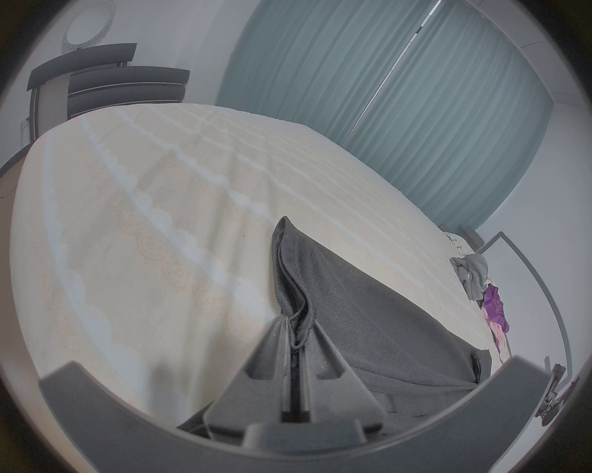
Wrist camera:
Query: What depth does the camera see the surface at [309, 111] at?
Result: 49.4 inches
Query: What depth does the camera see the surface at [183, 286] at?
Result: 3.1 inches
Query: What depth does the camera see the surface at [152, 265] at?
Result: 3.0 inches
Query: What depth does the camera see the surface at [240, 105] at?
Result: 55.8 inches
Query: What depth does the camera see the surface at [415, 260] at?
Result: 10.8 inches
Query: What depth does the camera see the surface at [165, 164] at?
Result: 5.2 inches
